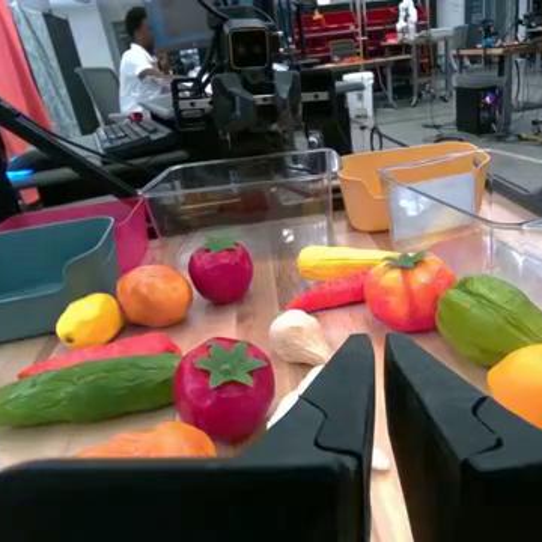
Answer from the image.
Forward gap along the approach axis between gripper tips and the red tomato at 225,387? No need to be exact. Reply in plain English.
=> Still 16 cm.
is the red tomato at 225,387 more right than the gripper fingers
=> No
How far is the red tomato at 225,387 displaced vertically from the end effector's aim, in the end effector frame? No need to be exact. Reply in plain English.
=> 12 cm down.
